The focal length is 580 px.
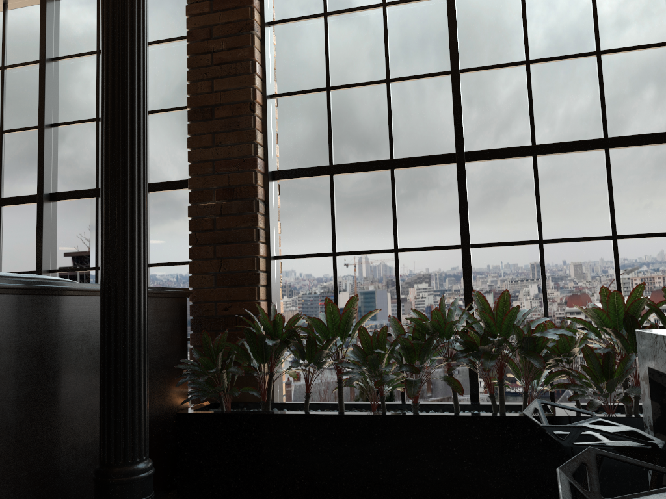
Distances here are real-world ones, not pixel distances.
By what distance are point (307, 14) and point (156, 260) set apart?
1.93m

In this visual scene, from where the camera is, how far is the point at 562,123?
3350mm

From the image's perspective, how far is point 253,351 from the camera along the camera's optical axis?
320 cm

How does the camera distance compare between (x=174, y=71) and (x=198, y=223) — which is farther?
(x=174, y=71)

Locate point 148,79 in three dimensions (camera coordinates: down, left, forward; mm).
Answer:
(-1201, 1302, 4073)

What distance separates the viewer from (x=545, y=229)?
3319mm

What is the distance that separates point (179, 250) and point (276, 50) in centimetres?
149

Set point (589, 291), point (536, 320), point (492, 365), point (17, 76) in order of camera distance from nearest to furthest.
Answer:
point (492, 365) < point (536, 320) < point (589, 291) < point (17, 76)

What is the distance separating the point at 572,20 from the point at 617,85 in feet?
1.55

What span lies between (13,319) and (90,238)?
1929 millimetres

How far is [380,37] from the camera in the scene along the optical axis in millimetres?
3673

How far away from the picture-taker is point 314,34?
3.79 metres

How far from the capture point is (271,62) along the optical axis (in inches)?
151

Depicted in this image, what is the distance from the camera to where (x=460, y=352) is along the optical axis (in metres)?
2.81

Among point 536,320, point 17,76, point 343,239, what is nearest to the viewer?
point 536,320

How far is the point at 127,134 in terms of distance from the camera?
255cm

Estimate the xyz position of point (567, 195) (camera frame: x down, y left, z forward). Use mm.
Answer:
(-311, -1345, 3308)

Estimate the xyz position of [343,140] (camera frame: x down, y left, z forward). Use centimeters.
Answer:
(-70, -6, 367)

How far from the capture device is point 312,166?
3708 mm

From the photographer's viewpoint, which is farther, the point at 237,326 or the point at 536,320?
the point at 237,326

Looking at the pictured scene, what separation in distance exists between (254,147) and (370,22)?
1.10 metres

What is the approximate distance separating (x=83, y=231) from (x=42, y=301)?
6.00ft
